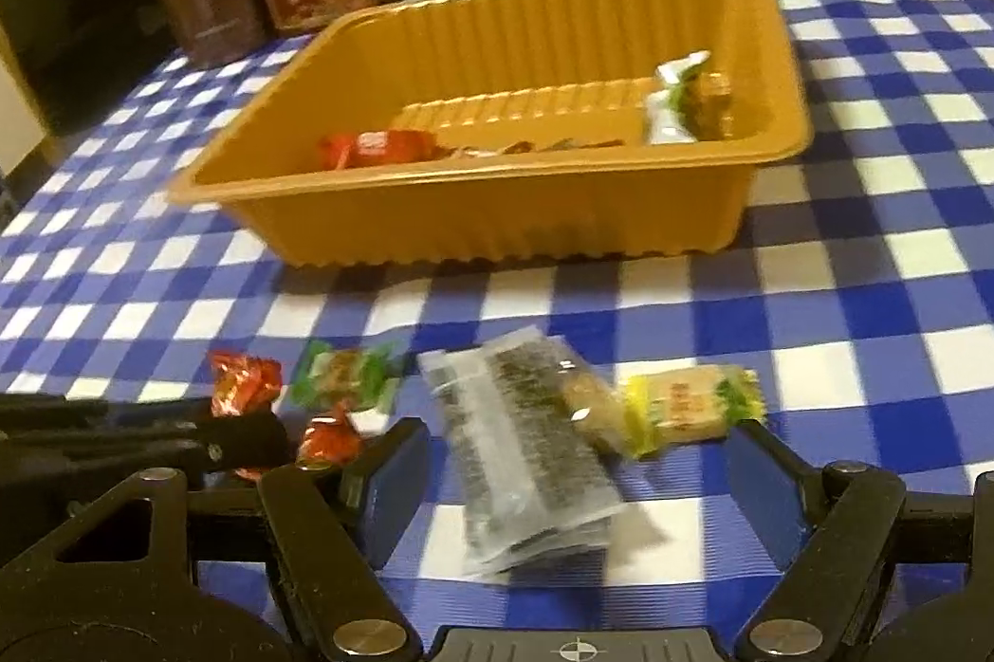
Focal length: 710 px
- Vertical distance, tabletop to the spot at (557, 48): 2 centimetres
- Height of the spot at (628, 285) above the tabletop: 0 centimetres
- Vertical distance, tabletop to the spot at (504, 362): 2 centimetres
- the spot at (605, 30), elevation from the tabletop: 3 centimetres
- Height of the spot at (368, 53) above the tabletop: 4 centimetres
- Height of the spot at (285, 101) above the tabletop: 5 centimetres
